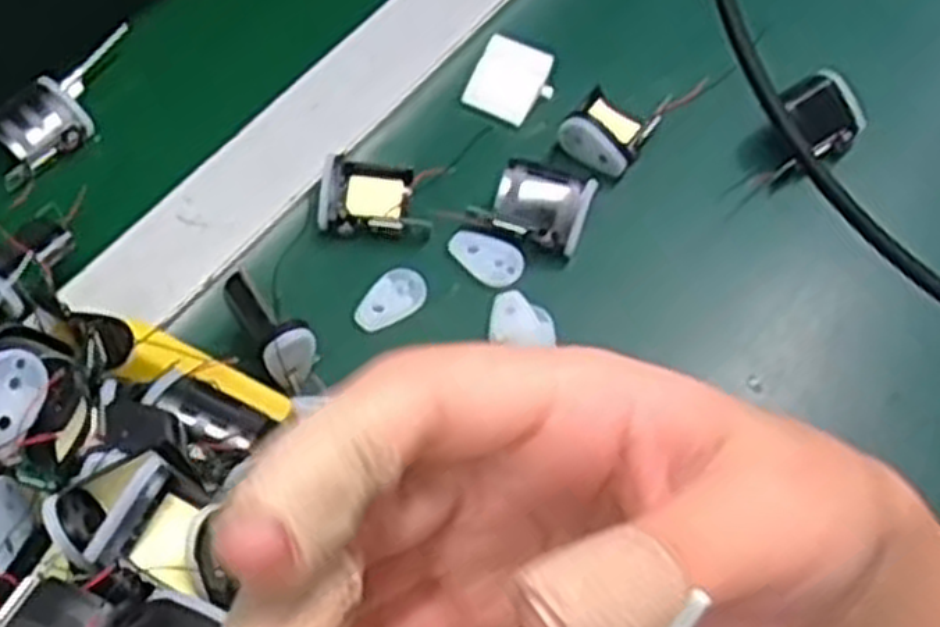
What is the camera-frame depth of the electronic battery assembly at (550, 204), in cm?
48.9
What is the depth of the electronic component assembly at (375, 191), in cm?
49.7
